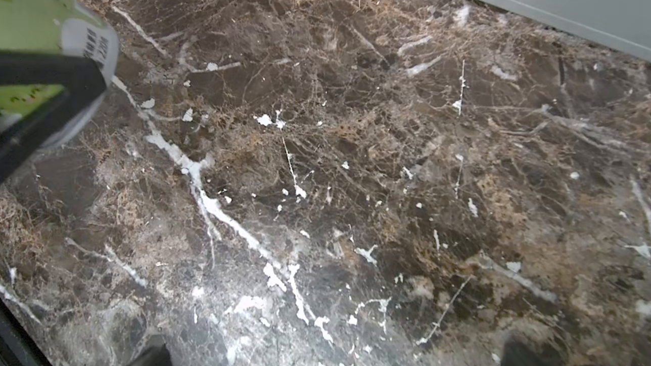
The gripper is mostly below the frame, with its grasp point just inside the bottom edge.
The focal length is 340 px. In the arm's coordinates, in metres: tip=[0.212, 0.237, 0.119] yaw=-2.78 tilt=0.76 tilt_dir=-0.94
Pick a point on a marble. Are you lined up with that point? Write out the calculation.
Marble: at (367, 179)
Where the gripper would land, going straight down: (377, 310)
Offset right in the image: about -0.003 m
Offset up in the image: about 0.073 m
Image right, in the arm's axes = (cos(yaw), sin(yaw)) = (cos(-2.78), sin(-2.78)) = (-0.935, -0.354)
Image up, in the arm's axes = (-sin(yaw), cos(yaw)) = (0.354, -0.935)
Move = offset right * image right + offset up * image up = -0.003 * (-0.935, -0.354) + 0.073 * (0.354, -0.935) = (0.029, -0.067) m
New position = tip + move = (0.212, 0.237) + (0.029, -0.067) = (0.241, 0.170) m
Distance to move = sqrt(0.029^2 + (-0.067)^2) = 0.073 m
Lined up (within 0.02 m)? 0.073 >= 0.02, so no
